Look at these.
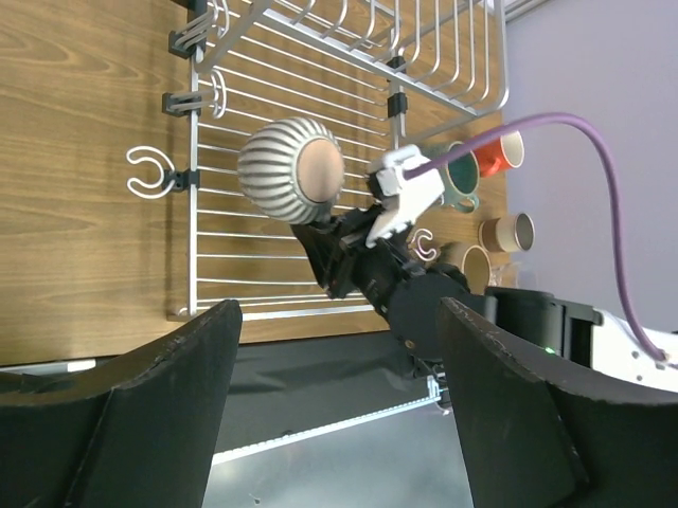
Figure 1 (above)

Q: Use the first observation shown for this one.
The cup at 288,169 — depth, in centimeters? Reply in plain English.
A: 36.7 centimetres from the camera.
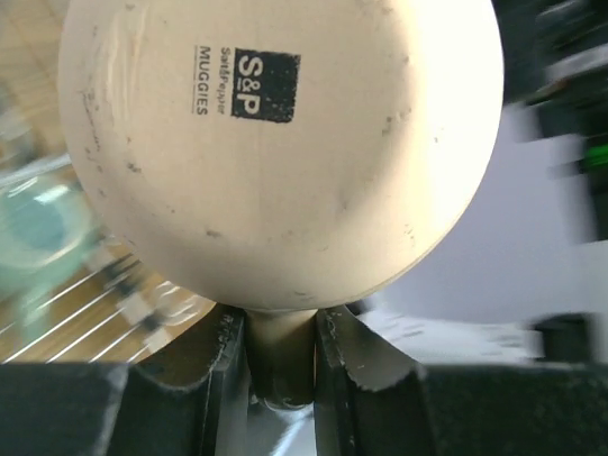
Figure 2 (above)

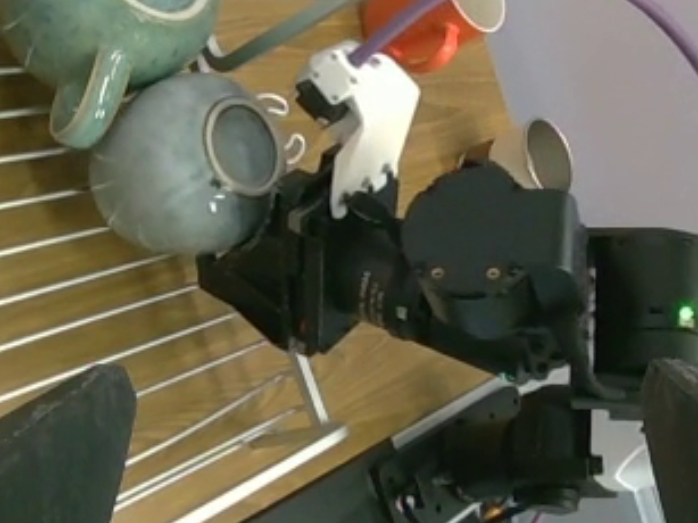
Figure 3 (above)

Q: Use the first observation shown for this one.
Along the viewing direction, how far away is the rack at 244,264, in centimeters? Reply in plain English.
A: About 50.7 centimetres from the camera.
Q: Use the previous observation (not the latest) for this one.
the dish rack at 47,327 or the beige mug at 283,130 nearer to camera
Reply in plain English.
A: It's the beige mug.
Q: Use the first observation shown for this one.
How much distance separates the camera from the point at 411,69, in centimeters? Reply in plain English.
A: About 74.8 centimetres.
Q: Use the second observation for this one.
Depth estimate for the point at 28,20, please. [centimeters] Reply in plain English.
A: The depth is 53.1 centimetres.
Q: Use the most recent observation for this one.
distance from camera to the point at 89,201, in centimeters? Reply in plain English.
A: It's 54.7 centimetres away.
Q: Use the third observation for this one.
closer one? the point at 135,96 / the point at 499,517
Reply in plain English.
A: The point at 135,96 is closest.
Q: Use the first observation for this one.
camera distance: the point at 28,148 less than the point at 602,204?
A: Yes
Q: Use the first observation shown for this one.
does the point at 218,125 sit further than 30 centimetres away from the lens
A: Yes
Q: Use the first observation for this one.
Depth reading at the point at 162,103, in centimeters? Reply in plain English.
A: 41.2 centimetres from the camera.
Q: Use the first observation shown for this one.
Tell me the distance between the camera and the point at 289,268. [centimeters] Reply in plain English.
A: 54.8 centimetres, roughly.
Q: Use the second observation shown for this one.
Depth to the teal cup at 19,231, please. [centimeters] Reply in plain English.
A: Roughly 32.2 centimetres from the viewpoint.
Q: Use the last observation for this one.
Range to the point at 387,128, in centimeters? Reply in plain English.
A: Close to 42.9 centimetres.
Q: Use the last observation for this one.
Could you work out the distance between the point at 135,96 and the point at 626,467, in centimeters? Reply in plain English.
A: Around 39.9 centimetres, point to point.
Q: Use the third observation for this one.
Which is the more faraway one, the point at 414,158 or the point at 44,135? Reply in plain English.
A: Probably the point at 414,158.
